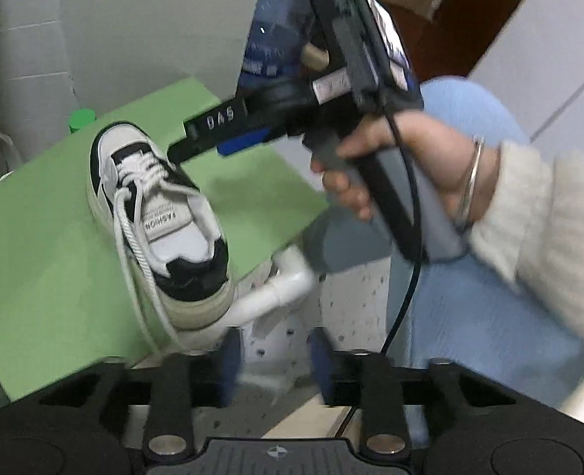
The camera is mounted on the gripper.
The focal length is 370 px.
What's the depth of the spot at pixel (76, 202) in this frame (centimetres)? Approximately 39.8 cm.
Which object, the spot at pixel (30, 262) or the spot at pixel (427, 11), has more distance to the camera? The spot at pixel (427, 11), it's more distant.
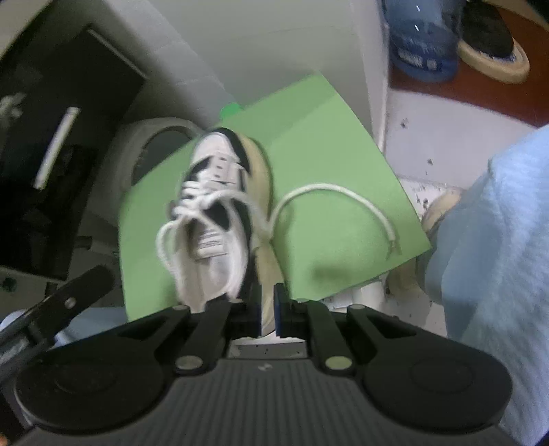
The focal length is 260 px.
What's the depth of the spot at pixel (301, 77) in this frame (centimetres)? Approximately 37.4 cm.
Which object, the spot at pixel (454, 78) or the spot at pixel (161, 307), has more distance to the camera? The spot at pixel (454, 78), it's more distant.
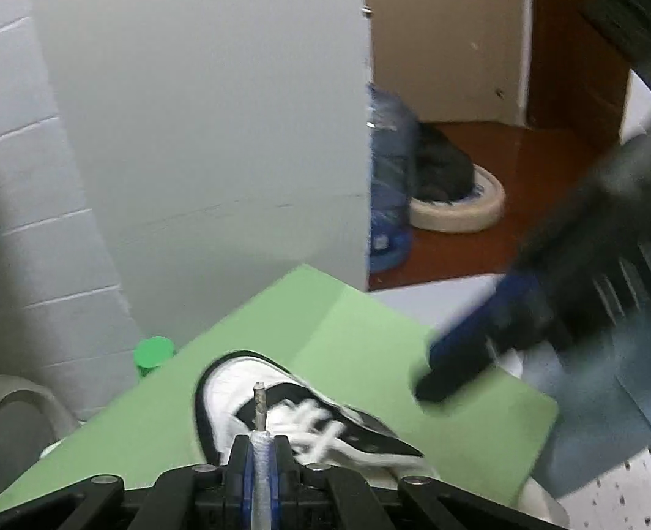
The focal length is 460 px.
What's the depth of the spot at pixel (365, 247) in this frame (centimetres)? Approximately 51.9 cm.
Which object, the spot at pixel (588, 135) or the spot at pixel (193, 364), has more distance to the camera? The spot at pixel (588, 135), it's more distant.
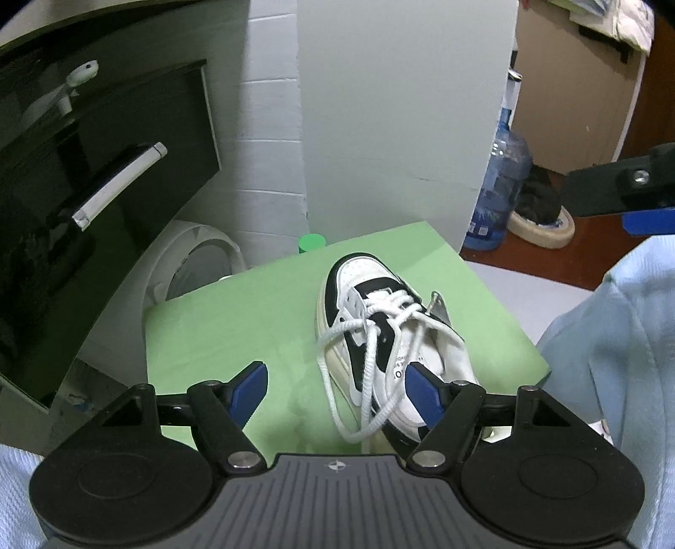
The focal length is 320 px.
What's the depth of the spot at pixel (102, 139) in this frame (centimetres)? Approximately 22.4 cm.
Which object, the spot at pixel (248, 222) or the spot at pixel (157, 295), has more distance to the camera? The spot at pixel (248, 222), it's more distant.
